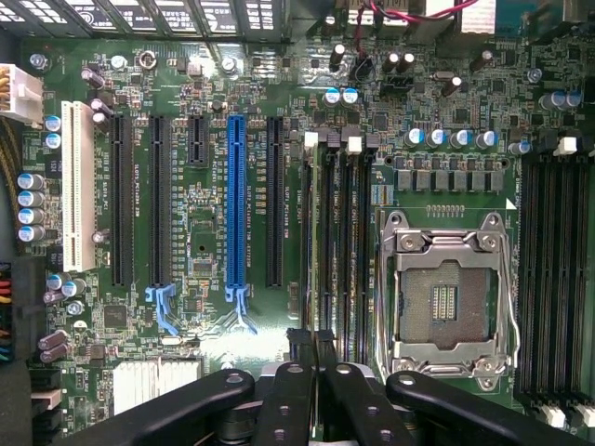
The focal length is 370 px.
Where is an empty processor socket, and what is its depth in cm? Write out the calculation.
Position in the image: (445, 289)
Endpoints: (445, 374), (450, 227)
Apparent size = √((450 - 445)² + (374 - 227)²) = 147 px
True size ≈ 8.4 cm
Distance = focal length × true size / apparent size = 370 × 8.4 / 147 = 21.1 cm
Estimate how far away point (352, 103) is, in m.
0.194
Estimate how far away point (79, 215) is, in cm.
18.6
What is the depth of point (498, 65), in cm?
20.5
